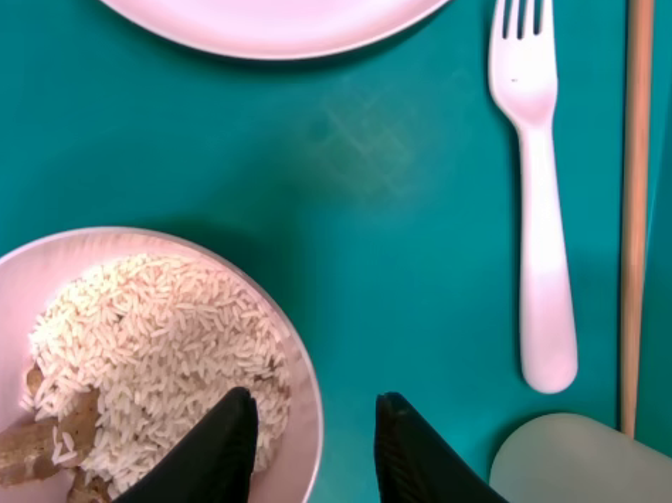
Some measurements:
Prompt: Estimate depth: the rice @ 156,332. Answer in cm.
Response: 16.9 centimetres

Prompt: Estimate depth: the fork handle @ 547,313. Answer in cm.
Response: 18.1 centimetres

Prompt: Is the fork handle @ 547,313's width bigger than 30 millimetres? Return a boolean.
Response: False

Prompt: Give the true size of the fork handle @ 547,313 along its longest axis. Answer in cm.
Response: 10.6 centimetres

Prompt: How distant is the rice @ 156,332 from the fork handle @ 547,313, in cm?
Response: 15.0 centimetres

